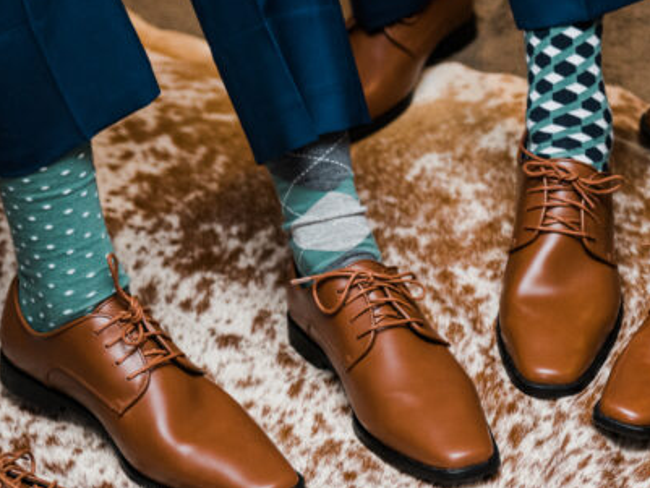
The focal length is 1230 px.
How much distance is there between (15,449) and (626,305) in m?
0.68

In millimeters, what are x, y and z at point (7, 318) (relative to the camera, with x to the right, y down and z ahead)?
(-339, 83, 1387)

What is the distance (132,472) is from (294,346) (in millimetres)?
226

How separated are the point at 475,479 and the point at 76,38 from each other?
59 centimetres

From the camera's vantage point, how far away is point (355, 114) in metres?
1.33

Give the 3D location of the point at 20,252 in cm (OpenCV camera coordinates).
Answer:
(-31, 1, 133)

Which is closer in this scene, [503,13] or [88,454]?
[88,454]

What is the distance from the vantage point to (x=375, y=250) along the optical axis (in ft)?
4.43

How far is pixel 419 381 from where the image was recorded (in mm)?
1230

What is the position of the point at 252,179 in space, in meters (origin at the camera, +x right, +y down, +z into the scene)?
(-0.09, -0.08, 1.61)

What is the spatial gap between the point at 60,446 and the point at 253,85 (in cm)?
44

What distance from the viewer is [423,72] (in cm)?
182

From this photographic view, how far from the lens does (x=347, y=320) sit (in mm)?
1285

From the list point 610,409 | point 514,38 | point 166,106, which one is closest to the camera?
point 610,409

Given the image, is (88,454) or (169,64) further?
(169,64)

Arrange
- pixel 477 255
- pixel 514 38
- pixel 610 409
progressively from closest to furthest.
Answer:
pixel 610 409
pixel 477 255
pixel 514 38

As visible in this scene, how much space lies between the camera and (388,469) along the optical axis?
4.07ft

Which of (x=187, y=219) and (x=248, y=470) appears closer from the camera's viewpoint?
(x=248, y=470)

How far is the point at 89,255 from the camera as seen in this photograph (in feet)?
4.35

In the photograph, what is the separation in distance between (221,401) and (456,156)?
19.1 inches

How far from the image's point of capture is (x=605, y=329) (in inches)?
49.9

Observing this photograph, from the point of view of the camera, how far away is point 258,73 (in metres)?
1.31

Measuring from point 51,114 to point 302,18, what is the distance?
27 centimetres
